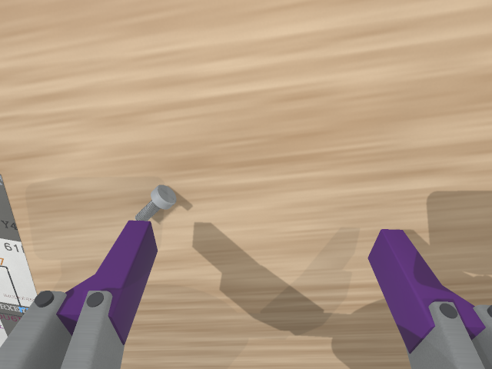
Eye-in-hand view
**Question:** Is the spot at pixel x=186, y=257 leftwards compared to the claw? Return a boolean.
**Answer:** true

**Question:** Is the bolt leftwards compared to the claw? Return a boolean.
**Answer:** true

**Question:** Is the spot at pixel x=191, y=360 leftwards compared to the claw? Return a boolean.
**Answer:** true

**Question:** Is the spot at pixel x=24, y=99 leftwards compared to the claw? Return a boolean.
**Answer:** true

